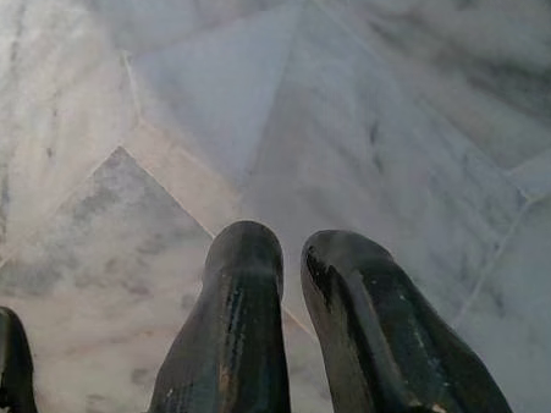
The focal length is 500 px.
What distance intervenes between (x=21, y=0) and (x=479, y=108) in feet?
2.126

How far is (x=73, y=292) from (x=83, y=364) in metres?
0.096

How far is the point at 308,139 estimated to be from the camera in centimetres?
65.7

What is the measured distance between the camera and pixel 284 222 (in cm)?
64.6

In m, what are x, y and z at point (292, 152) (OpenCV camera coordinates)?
(0.022, -0.071, 0.655)

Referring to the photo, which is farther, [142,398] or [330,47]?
[330,47]

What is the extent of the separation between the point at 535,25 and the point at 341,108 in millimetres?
278

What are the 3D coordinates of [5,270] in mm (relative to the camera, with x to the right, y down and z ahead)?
(-369, 88, 635)

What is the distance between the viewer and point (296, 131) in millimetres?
658

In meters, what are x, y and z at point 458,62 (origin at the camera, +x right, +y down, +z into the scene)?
(0.241, -0.189, 0.673)

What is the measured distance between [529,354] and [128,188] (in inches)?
22.10

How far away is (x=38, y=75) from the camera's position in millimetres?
662

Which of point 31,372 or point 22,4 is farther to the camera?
point 22,4

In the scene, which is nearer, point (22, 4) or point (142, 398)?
point (142, 398)

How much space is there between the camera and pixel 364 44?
0.672 meters

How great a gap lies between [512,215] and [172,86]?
0.478m

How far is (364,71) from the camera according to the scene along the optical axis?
0.668 m

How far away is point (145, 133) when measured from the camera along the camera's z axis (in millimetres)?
654

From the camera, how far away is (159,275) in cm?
63.5

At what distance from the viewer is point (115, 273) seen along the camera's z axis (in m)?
0.635

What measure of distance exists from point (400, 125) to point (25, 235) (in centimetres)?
52.6
